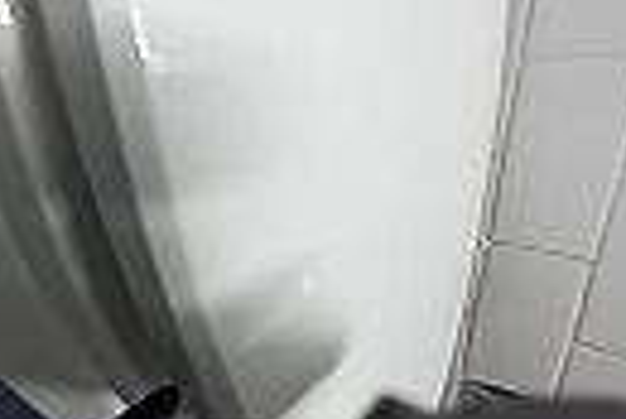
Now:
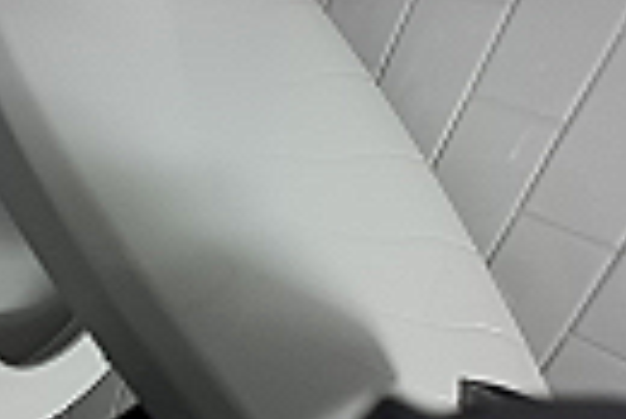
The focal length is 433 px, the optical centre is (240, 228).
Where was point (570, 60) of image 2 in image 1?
out of view
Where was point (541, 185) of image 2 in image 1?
out of view
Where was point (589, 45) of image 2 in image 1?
out of view
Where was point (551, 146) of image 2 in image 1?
out of view
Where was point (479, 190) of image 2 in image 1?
out of view
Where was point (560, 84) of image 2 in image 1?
out of view
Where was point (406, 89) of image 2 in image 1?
out of view
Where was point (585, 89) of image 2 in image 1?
out of view
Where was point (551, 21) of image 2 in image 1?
out of view
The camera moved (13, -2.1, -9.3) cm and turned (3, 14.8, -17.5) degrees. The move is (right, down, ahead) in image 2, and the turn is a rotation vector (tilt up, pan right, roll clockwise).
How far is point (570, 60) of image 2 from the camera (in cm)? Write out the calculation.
Same point in image 1: out of view, so can't triangulate
Estimated depth: about 36.7 cm
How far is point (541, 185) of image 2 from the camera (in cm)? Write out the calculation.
Same point in image 1: out of view, so can't triangulate
Estimated depth: about 38.0 cm
